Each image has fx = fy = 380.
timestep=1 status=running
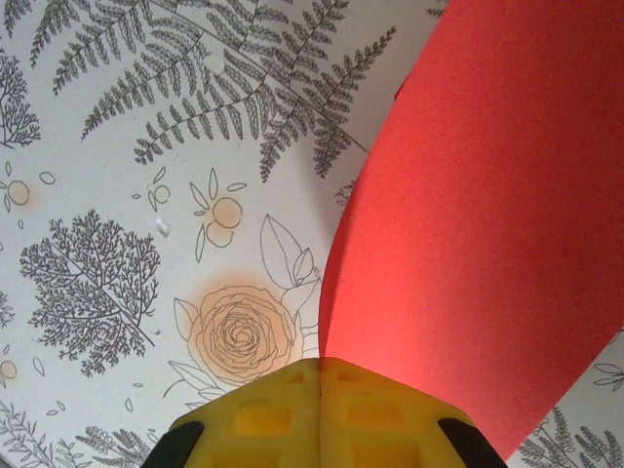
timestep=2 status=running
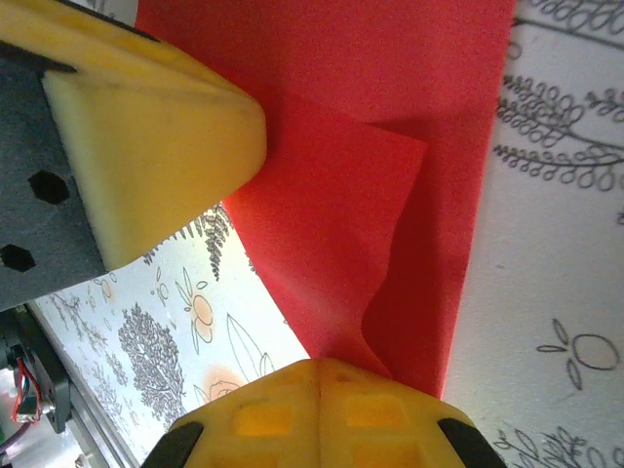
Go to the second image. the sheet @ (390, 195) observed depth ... 6.9 centimetres
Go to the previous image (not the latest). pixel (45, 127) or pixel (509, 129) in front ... pixel (509, 129)
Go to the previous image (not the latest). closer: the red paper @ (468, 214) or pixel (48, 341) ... the red paper @ (468, 214)
